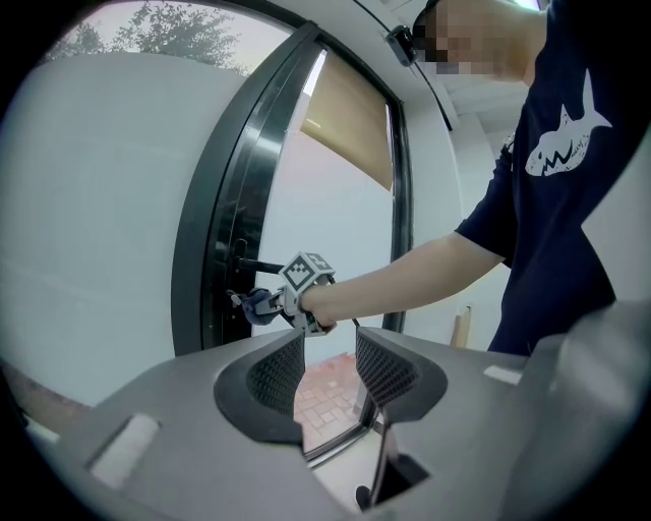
- The surface at (357,261) is how far from the camera in inches? Round it. Digits only.
= 26
- Can you tell how far the surface at (319,317) is from the camera in inches? Round it. Digits only.
= 11
- Tell me the distance from the viewpoint to the surface at (222,340). I need it in inches. Round it. Digits only.
= 12
- camera to the surface at (190,325) distance pls
I need it in inches. Round it. Digits only.
= 10
- How far away does the surface at (369,291) sit from the point where this was shot in inches? Round it. Digits only.
= 10
- the surface at (334,301) further than 20 inches from cam
(Y/N)
= N
- Tell me the distance from the viewpoint to the surface at (350,187). I need it in inches. Round it. Digits only.
= 25
